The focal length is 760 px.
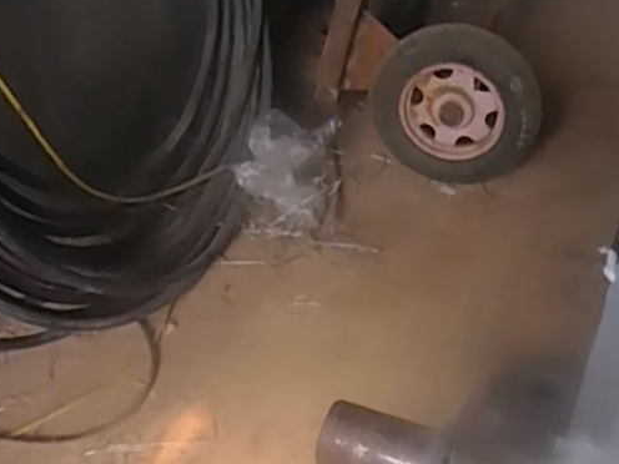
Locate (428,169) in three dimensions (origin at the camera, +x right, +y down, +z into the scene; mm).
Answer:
(246, -130, 1572)

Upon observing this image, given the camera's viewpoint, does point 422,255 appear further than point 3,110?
Yes

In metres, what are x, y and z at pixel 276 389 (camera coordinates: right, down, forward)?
(-0.050, 0.240, 1.158)

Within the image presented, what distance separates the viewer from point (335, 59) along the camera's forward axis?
1.54m

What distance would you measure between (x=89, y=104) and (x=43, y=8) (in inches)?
8.08

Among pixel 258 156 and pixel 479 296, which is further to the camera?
pixel 258 156

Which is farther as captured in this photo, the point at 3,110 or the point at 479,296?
the point at 479,296

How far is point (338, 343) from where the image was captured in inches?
48.18

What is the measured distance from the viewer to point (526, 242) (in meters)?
1.41

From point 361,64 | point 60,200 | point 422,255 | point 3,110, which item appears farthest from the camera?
point 361,64

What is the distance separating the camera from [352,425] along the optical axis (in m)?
0.60

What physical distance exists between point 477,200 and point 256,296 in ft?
1.65

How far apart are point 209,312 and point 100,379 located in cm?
20.8

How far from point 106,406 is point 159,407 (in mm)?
78

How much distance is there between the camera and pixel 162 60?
158.0cm

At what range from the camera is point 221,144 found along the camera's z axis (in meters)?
1.53

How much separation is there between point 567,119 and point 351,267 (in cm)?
67.7

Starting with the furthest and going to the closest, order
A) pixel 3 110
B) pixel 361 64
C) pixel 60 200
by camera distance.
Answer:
pixel 361 64
pixel 60 200
pixel 3 110

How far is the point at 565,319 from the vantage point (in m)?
1.24

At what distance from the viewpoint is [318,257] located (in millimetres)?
1383

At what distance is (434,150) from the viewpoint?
1543mm

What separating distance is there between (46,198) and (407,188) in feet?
2.32

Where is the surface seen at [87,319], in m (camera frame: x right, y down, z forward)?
(-0.318, 0.126, 1.096)
